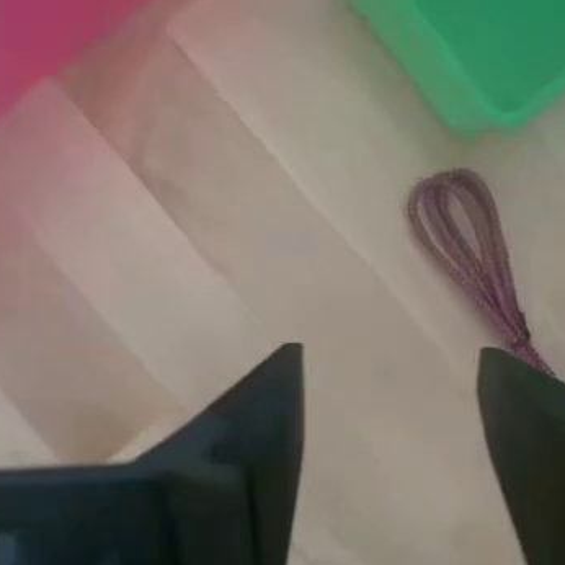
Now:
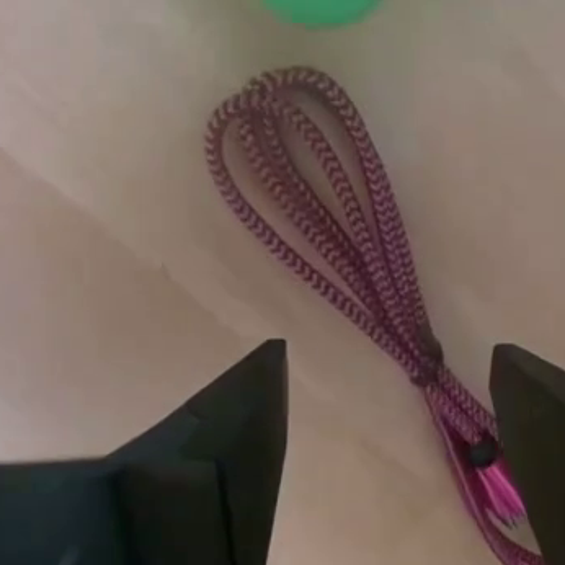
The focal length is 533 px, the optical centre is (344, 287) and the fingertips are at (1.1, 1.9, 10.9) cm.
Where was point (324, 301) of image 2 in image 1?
[463, 293]
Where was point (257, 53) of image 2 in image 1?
[442, 158]
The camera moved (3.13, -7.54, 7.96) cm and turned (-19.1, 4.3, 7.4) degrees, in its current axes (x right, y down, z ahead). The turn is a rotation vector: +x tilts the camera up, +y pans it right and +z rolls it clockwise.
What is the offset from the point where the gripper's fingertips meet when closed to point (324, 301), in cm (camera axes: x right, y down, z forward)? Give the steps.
Same point in image 1: (463, 293)
Lens distortion: small
Without the rotation = (463, 293) rotated by (19.1, -4.3, -7.4) degrees = (415, 97)
Disparity in y = 97 - 301 = -204 px
Pixels from centre = 97 - 287 = -190 px
Depth = (focal length * move down - pixels from centre * move ahead) / disparity = (533 * (-7.54) - (-190) * 7.96) / (-204) = (-4018.82 - (-1512.4)) / (-204) = -2506.42 / (-204) = 12.3 cm
Right of the camera = (x - centre x) * depth / focal length = (324 - 344) * 12.3 / 533 = -0.5 cm
Down from the camera = (y - centre y) * depth / focal length = (301 - 287) * 12.3 / 533 = 0.3 cm
Offset = (right, down, depth) - fingertips = (-0.5, 0.3, 12.3) - (1.1, 1.9, 10.9) = (-1.6, -1.6, 1.4) cm
Between the fingers? no
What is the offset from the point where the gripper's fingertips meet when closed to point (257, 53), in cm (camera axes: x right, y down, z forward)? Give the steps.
Same point in image 1: (442, 158)
Lens distortion: small
Without the rotation = (442, 158) rotated by (19.1, -4.3, -7.4) degrees = (380, -64)
Disparity in x = 380 - 257 = 123 px
Pixels from centre = 380 - 344 = 36 px
Depth = (focal length * move right - pixels from centre * move ahead) / disparity = (533 * 3.13 - 36 * 7.96) / 123 = (1668.29 - 286.56) / 123 = 1381.73 / 123 = 11.2 cm
Right of the camera = (x - centre x) * depth / focal length = (257 - 344) * 11.2 / 533 = -1.8 cm
Down from the camera = (y - centre y) * depth / focal length = (53 - 287) * 11.2 / 533 = -4.9 cm
Offset = (right, down, depth) - fingertips = (-1.8, -4.9, 11.2) - (1.1, 1.9, 10.9) = (-2.9, -6.8, 0.3) cm
Between the fingers? no
